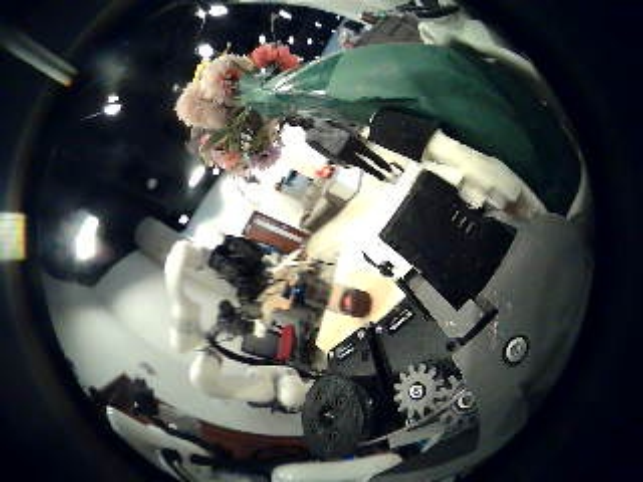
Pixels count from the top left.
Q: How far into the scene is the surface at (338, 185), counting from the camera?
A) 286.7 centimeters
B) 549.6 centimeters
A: A
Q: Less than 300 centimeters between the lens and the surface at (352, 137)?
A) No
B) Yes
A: B
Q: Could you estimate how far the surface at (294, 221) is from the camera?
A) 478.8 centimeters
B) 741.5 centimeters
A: A
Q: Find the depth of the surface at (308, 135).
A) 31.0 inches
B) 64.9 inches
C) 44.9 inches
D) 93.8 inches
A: B
